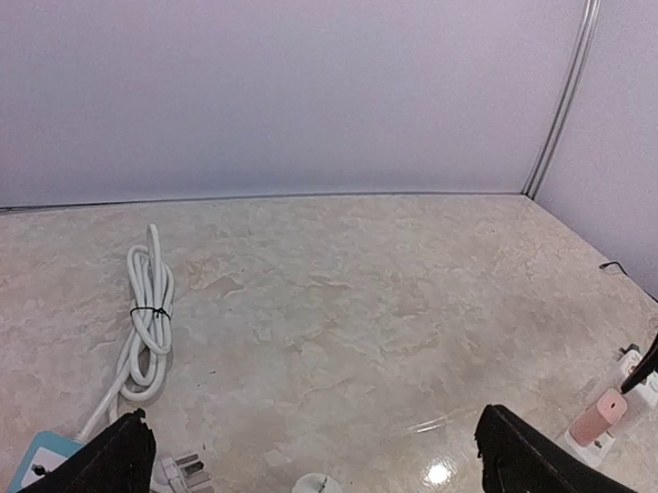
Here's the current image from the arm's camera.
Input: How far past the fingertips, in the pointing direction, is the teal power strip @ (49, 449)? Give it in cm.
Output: around 5.4 cm
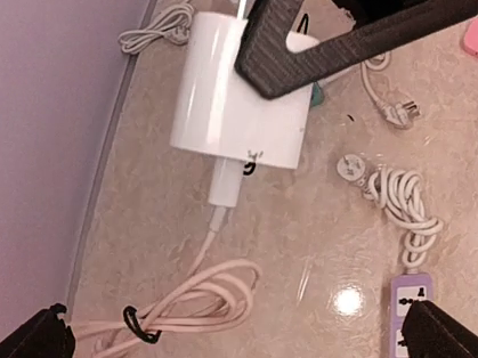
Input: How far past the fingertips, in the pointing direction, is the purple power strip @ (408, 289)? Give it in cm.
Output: around 22.1 cm
